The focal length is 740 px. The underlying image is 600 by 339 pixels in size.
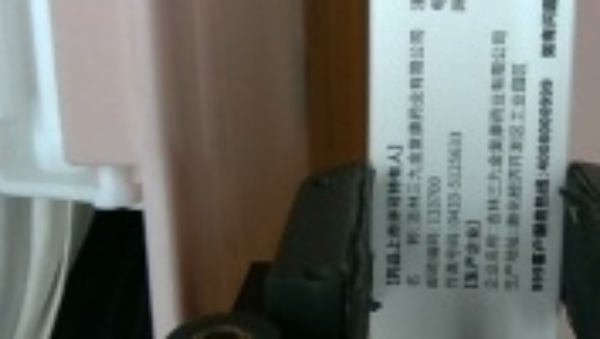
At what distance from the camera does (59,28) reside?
76 millimetres

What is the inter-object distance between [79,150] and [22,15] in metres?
0.033

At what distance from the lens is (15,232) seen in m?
0.266

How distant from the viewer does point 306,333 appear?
0.072 meters

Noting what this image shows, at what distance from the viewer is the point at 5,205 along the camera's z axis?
0.858ft

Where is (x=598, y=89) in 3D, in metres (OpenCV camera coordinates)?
(0.078, -0.021, 0.184)

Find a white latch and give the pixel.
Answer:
(32, 25)

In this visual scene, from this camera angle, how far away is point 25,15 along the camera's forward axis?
0.333 ft

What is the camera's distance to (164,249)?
0.255ft

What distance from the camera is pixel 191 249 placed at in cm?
6.9

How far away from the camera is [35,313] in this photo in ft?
0.916

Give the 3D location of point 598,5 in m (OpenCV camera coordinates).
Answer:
(0.077, -0.042, 0.181)
